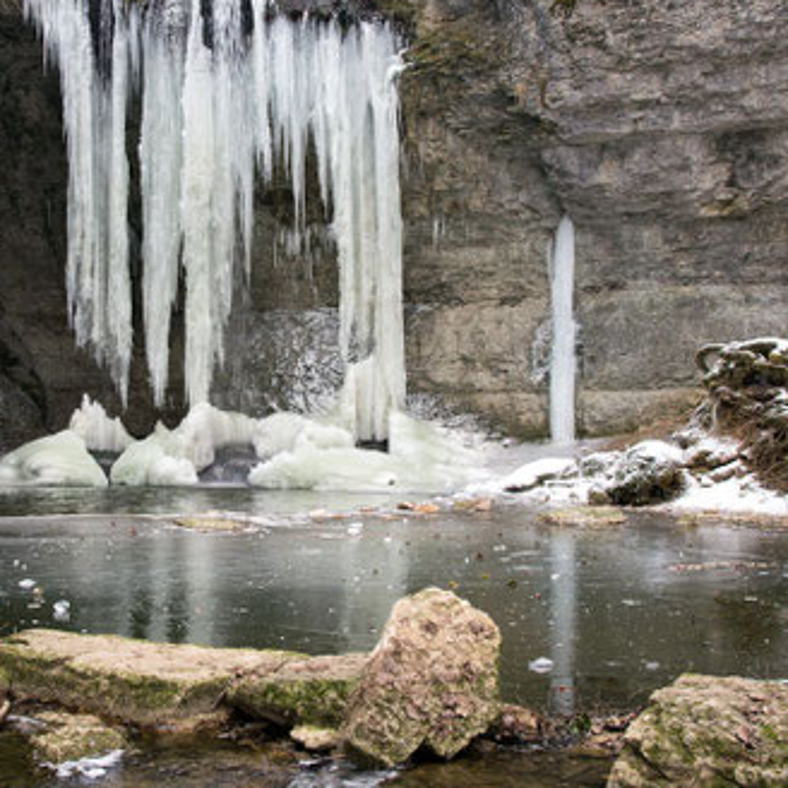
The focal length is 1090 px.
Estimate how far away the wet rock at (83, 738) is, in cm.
310.0
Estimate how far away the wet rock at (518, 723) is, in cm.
311.9
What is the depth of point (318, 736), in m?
3.10
